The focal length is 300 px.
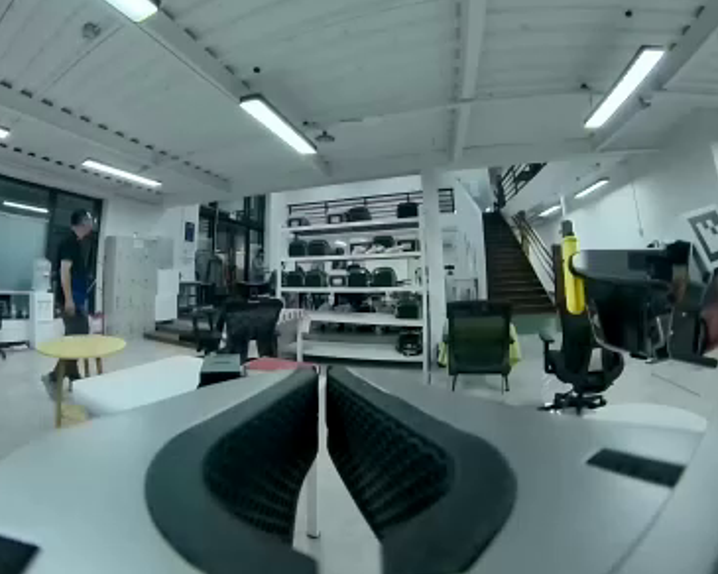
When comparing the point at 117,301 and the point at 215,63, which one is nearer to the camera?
the point at 215,63

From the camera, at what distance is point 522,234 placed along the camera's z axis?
596.3cm

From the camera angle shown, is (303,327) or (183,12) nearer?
(183,12)

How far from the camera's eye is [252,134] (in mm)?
3156

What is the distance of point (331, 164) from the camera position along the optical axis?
4.35m

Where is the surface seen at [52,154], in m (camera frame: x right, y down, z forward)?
(-4.556, -1.737, 2.736)

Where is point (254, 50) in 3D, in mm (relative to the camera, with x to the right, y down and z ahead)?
(-776, -1805, 1719)

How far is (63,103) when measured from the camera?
176.7 cm

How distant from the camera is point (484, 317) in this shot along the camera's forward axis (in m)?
2.36

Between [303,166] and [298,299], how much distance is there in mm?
2234

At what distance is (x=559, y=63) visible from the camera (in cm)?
199.5

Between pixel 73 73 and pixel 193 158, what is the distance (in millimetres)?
2220

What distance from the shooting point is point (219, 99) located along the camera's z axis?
2.31m

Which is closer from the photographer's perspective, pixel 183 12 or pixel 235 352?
pixel 183 12

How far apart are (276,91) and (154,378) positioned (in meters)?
2.58

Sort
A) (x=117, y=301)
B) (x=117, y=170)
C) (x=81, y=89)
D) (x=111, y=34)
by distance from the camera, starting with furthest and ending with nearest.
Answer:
(x=117, y=301)
(x=117, y=170)
(x=81, y=89)
(x=111, y=34)

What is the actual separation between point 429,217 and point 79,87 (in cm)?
452.2

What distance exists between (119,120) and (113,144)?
43.3 cm

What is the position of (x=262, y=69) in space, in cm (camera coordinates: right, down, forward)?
(-79.0, -181.8, 197.7)

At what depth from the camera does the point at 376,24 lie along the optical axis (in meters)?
1.60

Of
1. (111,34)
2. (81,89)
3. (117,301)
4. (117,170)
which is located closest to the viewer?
(111,34)

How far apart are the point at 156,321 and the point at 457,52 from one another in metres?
6.42

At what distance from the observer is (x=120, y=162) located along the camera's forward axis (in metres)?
3.35
